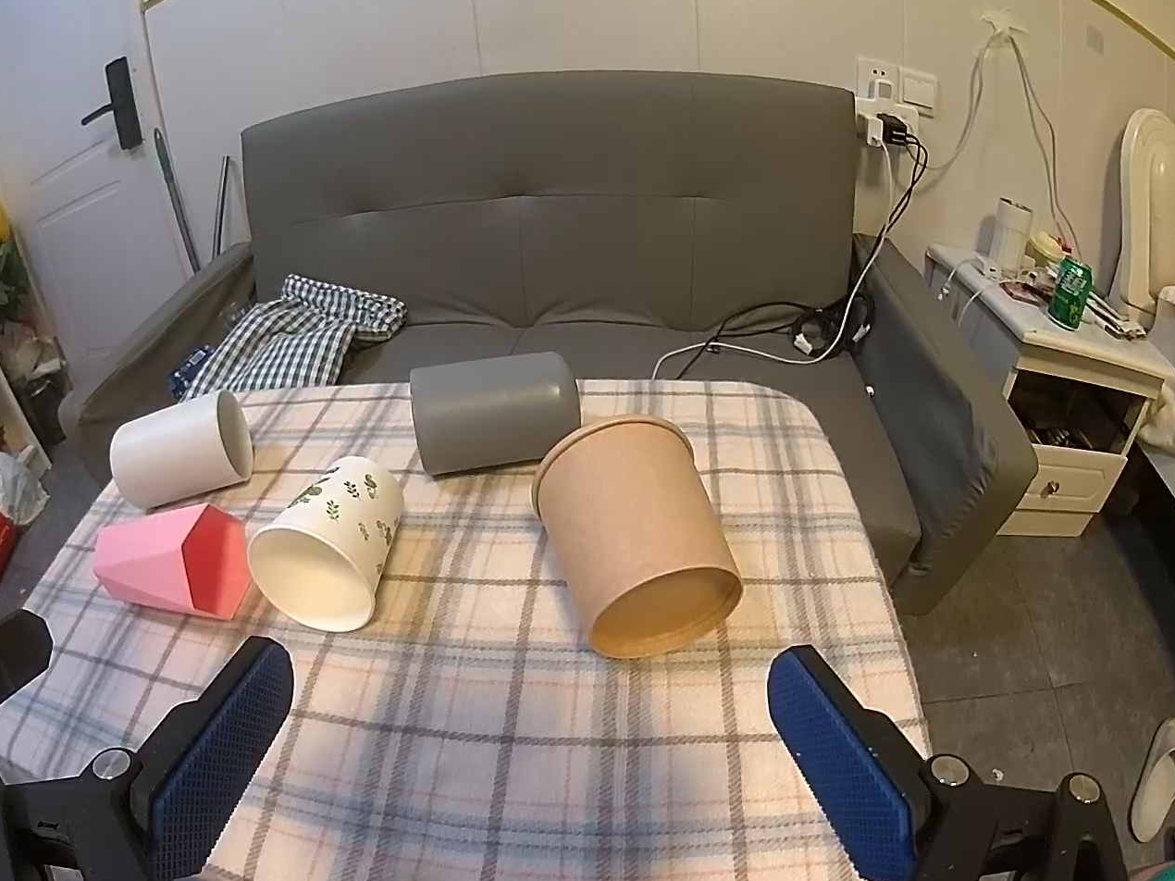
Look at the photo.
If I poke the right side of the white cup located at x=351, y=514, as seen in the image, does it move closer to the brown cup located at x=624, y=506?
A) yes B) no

B) no

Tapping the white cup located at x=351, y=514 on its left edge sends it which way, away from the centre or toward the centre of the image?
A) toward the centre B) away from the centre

A) toward the centre

